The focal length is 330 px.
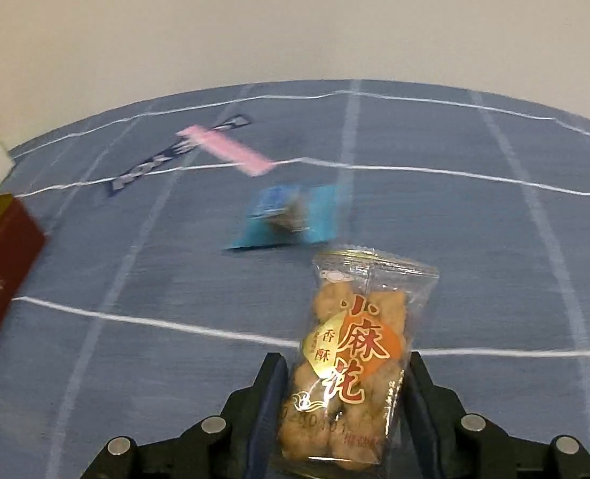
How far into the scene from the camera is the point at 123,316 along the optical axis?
15.5 cm

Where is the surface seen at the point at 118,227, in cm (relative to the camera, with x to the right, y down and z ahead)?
(-12.4, -1.1, 20.7)

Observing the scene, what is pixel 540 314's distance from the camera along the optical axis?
120 millimetres

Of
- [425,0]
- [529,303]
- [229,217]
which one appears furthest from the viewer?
[425,0]

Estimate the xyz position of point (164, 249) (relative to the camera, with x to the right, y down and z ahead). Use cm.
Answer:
(-7.7, 0.4, 18.3)

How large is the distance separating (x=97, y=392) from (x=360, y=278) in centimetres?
13.7

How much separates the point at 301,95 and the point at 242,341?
25.1 centimetres

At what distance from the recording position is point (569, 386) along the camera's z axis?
0.307 ft

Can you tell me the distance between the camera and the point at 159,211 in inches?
8.23

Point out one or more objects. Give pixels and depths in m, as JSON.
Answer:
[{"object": "blue tablecloth", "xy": [558, 289], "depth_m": 0.127}]

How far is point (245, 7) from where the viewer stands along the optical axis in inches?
11.42

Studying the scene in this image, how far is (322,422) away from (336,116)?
23.7 centimetres

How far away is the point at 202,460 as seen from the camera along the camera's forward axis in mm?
61

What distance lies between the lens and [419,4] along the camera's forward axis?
25.0 centimetres

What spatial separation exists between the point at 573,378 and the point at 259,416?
133 millimetres

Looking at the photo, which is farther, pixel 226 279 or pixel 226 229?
pixel 226 229

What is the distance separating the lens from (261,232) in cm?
16.3

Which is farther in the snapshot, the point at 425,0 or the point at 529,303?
the point at 425,0
